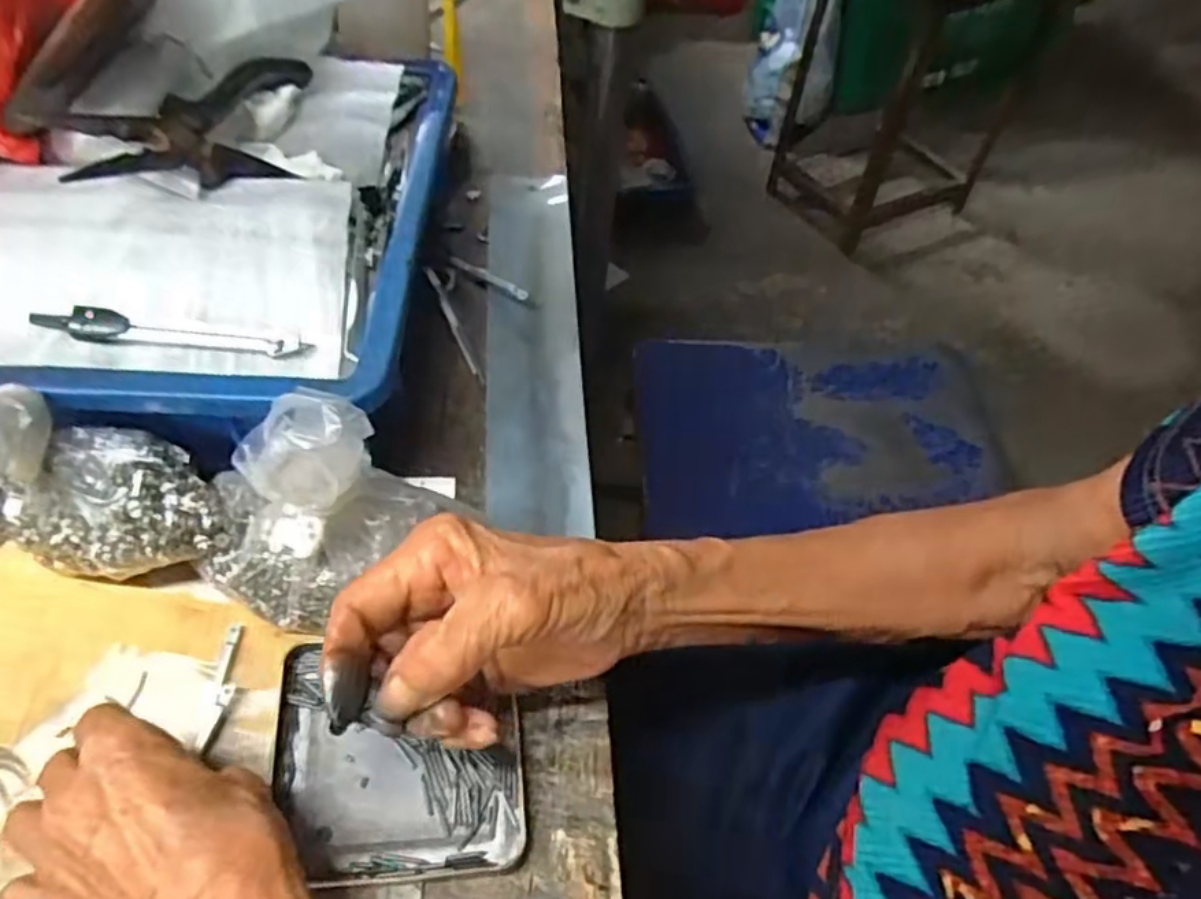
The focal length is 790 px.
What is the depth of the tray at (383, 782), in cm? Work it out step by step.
Edge pixels: (272, 770), (524, 770)
True size ≈ 10.1 cm
Size in pixels = 524 − 272 = 252 px
Distance = focal length × true size ÷ size in pixels = 790 × 10.1 ÷ 252 = 31.7 cm
